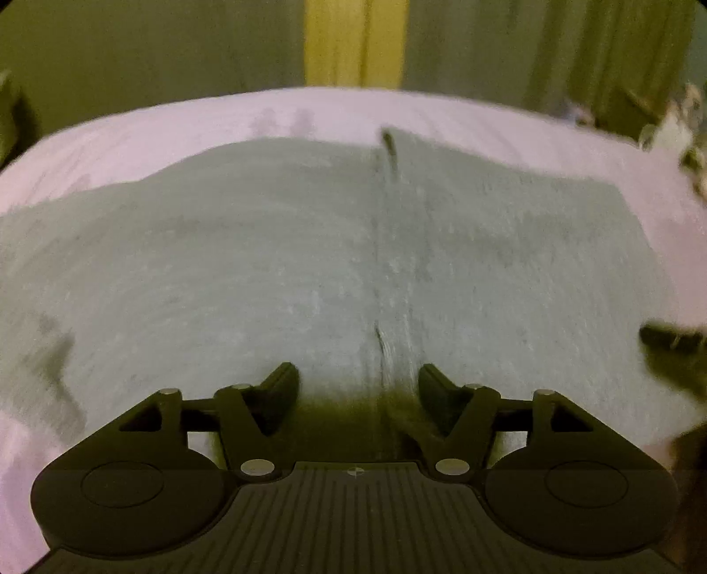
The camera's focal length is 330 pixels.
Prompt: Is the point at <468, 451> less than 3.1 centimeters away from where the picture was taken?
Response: no

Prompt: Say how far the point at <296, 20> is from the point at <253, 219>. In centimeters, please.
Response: Around 104.2 centimeters.

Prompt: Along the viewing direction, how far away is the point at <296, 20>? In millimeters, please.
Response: About 804 millimeters from the camera.

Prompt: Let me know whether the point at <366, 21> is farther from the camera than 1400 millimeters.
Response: no

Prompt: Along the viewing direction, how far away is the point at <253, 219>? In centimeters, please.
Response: 24.1 centimeters or so.

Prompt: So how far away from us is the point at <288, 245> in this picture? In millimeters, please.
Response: It's roughly 229 millimeters from the lens.

